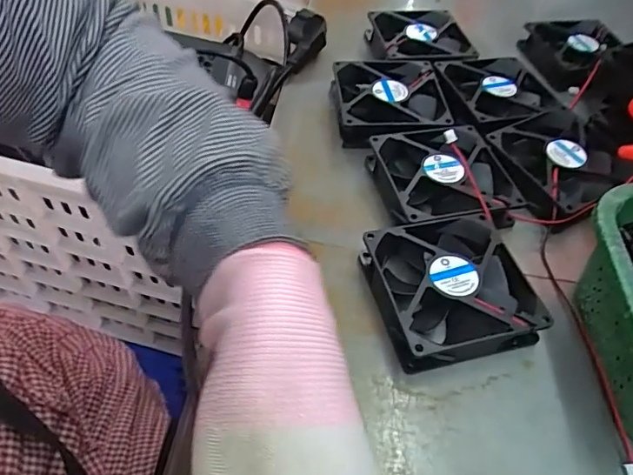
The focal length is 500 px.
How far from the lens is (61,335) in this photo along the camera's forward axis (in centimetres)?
42.5

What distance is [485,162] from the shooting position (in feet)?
1.310

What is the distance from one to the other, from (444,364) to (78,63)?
0.256 meters

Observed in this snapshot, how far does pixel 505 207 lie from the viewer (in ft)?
1.182

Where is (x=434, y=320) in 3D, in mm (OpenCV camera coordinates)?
(73, 51, 310)

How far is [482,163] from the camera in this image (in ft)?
1.307

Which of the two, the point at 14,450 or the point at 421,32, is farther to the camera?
the point at 421,32

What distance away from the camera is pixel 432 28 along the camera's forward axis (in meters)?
0.511

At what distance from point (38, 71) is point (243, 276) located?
0.142 m

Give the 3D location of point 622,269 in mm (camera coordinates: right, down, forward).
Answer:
(161, 17, 265)

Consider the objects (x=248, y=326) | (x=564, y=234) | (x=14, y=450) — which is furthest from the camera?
(x=564, y=234)

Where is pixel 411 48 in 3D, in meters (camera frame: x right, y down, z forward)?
(0.094, -0.186, 0.494)

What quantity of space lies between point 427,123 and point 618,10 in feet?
2.500

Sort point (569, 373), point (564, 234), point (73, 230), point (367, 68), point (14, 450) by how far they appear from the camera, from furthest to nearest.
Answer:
1. point (73, 230)
2. point (367, 68)
3. point (564, 234)
4. point (569, 373)
5. point (14, 450)

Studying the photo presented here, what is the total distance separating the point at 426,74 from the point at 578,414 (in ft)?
0.989

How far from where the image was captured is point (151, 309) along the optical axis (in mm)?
647

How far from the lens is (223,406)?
0.159 meters

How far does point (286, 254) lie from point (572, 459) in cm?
21.2

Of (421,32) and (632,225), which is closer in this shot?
(632,225)

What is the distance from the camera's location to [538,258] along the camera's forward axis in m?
0.364

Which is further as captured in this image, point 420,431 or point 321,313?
point 420,431

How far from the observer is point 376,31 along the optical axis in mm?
511

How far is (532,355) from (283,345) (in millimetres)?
204
